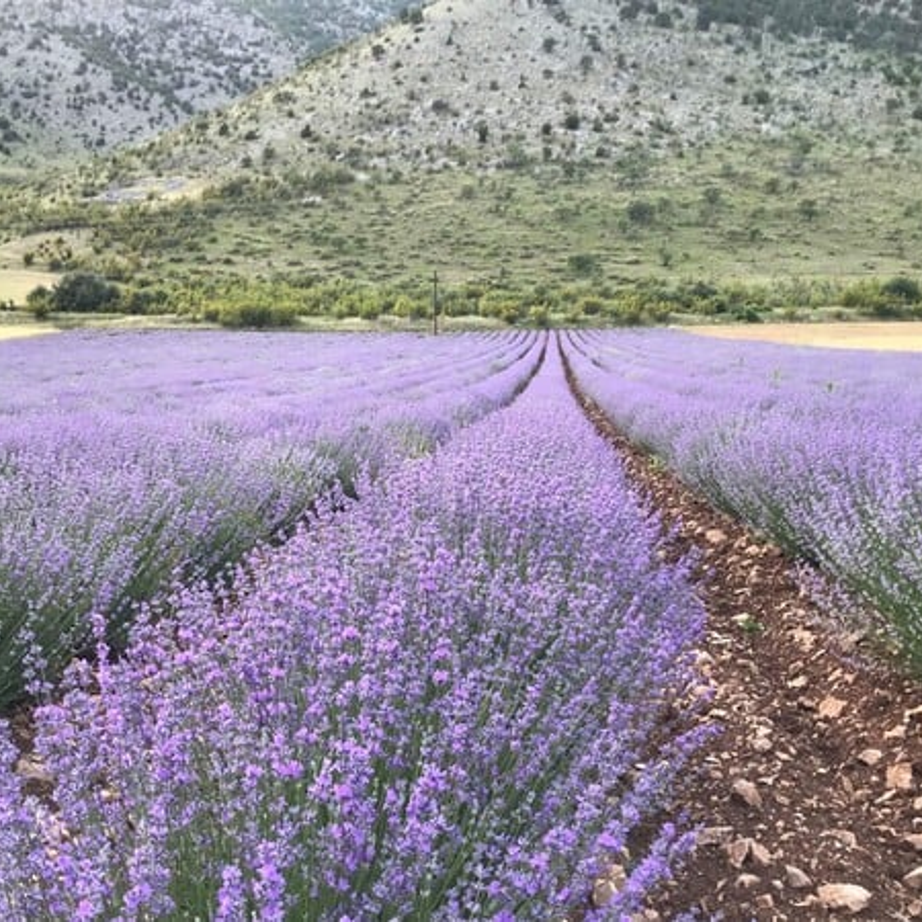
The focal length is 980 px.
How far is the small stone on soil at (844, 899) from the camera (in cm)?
227.0
